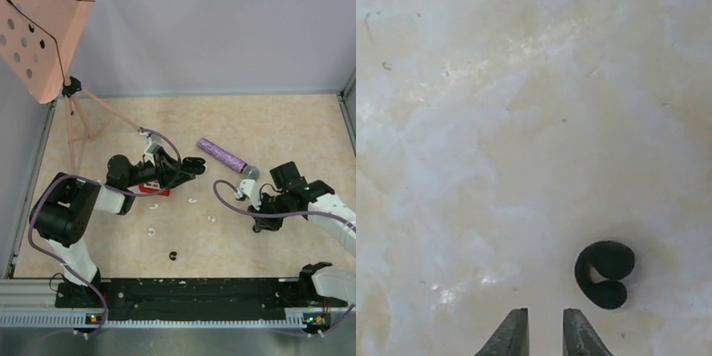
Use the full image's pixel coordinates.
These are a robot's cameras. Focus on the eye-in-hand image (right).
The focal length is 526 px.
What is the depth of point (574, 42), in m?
0.19
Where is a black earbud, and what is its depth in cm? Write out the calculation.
Position in the image: (604, 274)
Edge pixels: (596, 304), (610, 241)
Size in the image = sqrt((610 - 596)**2 + (304 - 241)**2) = 65 px
Actual size ~ 2.5 cm
Distance from the camera = focal length * actual size / size in the image = 526 * 2.5 / 65 = 20.2 cm
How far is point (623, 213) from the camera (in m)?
0.20
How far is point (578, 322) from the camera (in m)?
0.13
